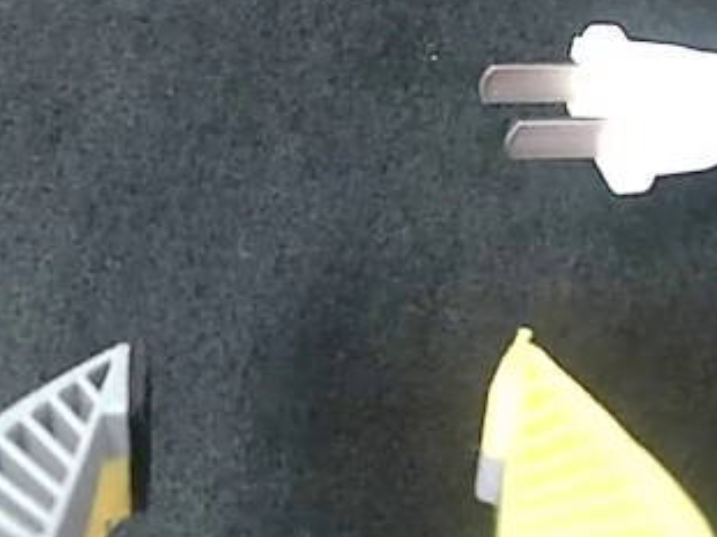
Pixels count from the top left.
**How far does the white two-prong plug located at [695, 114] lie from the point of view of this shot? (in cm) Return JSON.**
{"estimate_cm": 14.7}

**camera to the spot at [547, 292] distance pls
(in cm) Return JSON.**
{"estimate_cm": 15.7}

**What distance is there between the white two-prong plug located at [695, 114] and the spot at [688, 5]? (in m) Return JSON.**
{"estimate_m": 0.022}

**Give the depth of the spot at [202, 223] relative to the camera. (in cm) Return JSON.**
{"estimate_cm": 15.4}

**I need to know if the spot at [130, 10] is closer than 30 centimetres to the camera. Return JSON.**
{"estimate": true}

